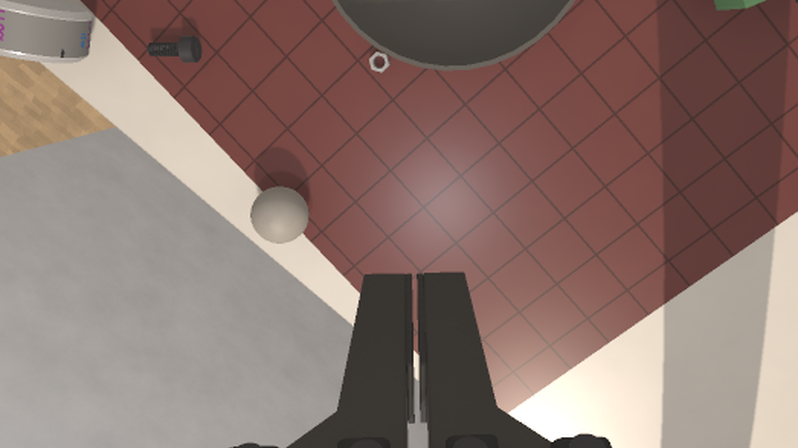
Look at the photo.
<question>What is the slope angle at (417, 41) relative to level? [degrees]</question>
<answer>54 degrees</answer>
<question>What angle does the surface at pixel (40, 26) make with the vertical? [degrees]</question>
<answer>39 degrees</answer>
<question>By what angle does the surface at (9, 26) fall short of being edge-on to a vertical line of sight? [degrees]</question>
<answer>62 degrees</answer>
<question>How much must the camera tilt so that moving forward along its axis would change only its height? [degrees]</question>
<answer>19 degrees</answer>
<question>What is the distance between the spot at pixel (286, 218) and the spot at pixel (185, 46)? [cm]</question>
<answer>14 centimeters</answer>
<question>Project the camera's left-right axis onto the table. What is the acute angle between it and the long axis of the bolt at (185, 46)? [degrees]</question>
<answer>1 degree</answer>
